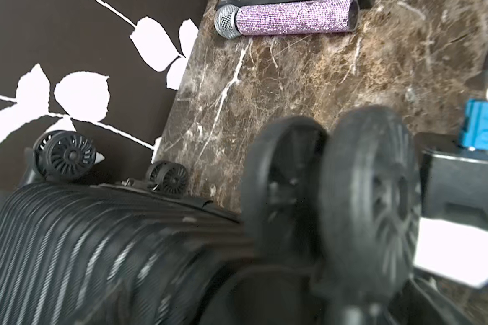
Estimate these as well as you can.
2 centimeters forward along the gripper axis — would that still leave it short of the black ribbed suitcase at (89,272)?

Yes

Is the black ribbed suitcase at (89,272) to your left, gripper-wise?

Yes

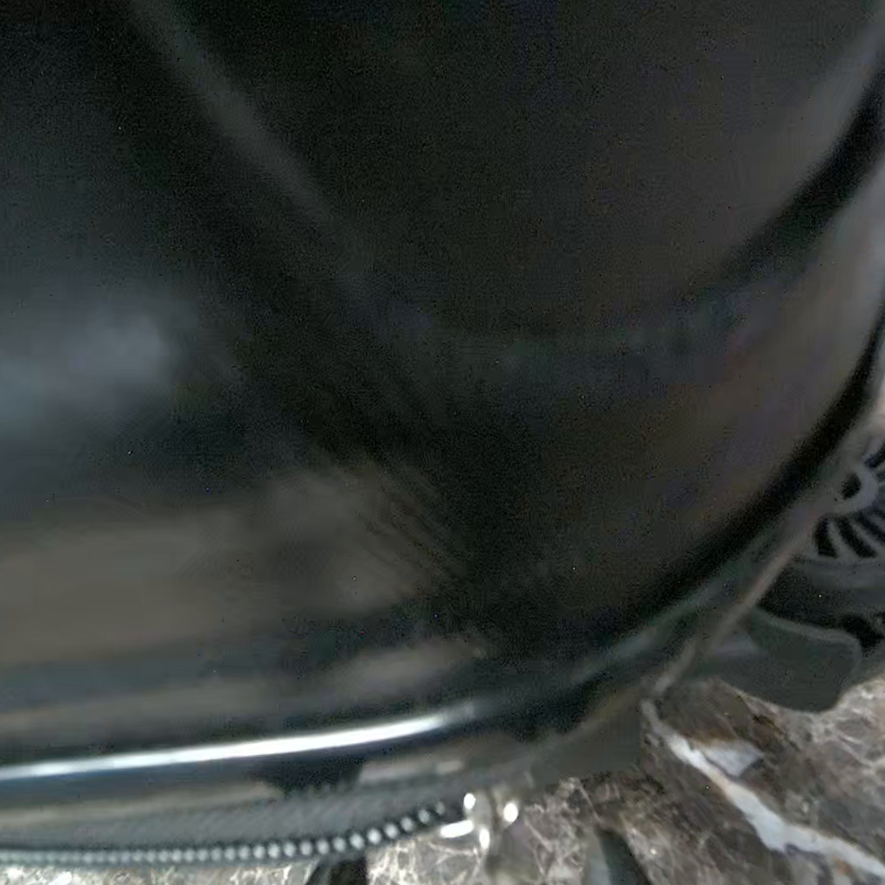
10 centimeters forward along the gripper axis — would that still leave it short of the wheel at (881,545)?

No

Is the wheel at (881,545) to your left, gripper-wise?

No

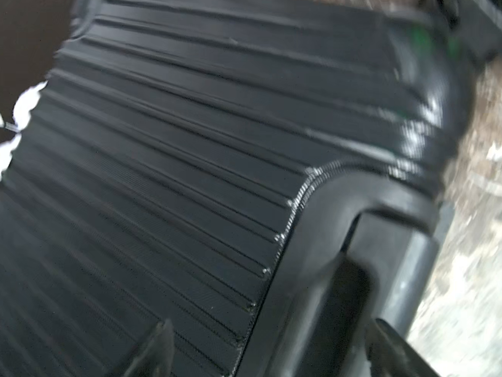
3 centimeters forward along the gripper axis — would that still leave it short of the black ribbed suitcase at (219,188)?

Yes

Is the black ribbed suitcase at (219,188) to your left, gripper-wise?

Yes

